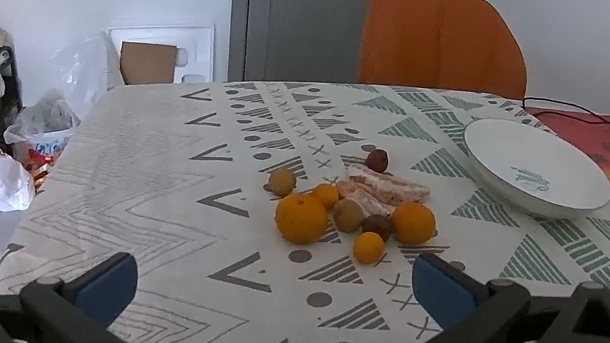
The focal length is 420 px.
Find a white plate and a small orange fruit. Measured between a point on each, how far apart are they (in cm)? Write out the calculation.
White plate: at (524, 163), depth ≈ 48.0 cm
Small orange fruit: at (301, 219), depth ≈ 32.7 cm
Offset across the image ≈ 30.4 cm
Depth offset = 48.0 − 32.7 = 15.3 cm
Distance = √(offset across the image² + depth offset²) = √(30.4² + 15.3²) = 34.0 cm
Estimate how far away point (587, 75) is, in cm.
94.4
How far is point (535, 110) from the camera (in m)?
0.695
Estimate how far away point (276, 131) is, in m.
0.501
